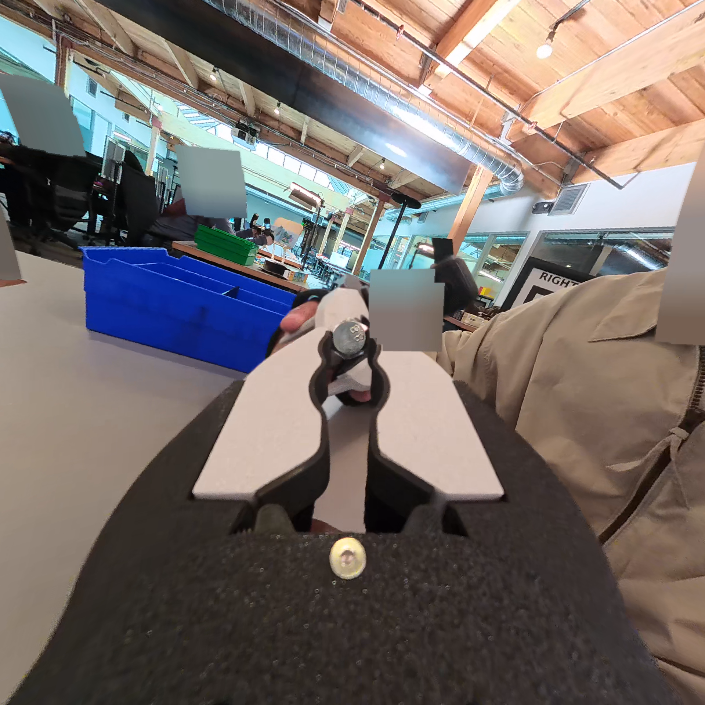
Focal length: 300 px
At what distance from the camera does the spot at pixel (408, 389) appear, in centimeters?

9.0 centimeters

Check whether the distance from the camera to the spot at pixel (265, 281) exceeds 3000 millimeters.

No

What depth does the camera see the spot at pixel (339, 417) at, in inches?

16.0 inches

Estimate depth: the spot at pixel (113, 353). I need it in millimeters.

352 millimeters

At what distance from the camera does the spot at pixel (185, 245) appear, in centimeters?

153.7 centimeters

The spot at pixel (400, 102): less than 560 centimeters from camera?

Yes

